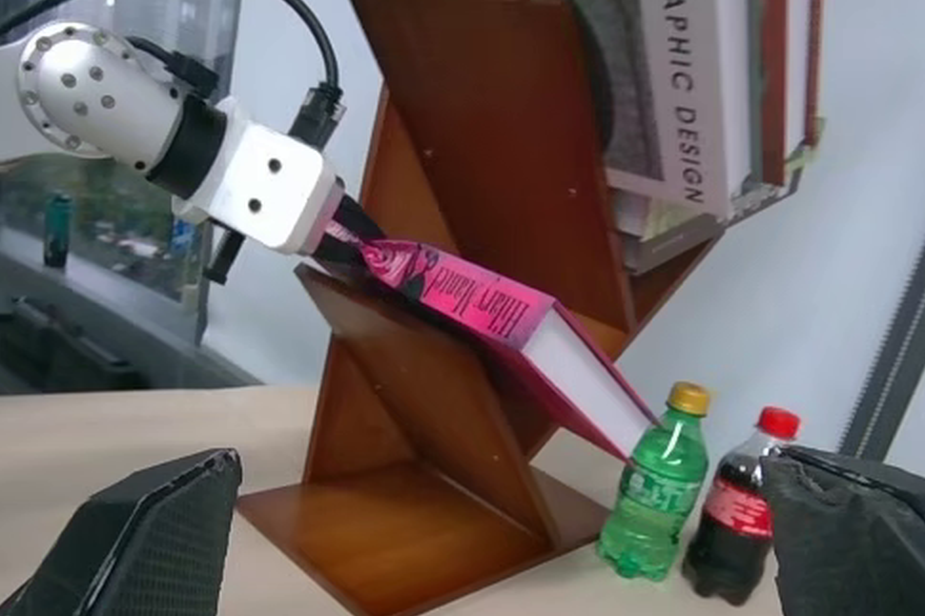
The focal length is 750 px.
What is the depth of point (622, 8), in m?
0.355
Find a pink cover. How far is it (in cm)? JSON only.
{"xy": [483, 300], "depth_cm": 39.8}
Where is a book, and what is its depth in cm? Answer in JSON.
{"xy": [534, 336], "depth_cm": 37.5}
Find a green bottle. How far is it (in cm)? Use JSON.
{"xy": [664, 475], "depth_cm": 56.2}
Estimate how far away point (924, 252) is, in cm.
75.5
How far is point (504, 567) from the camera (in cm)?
55.5
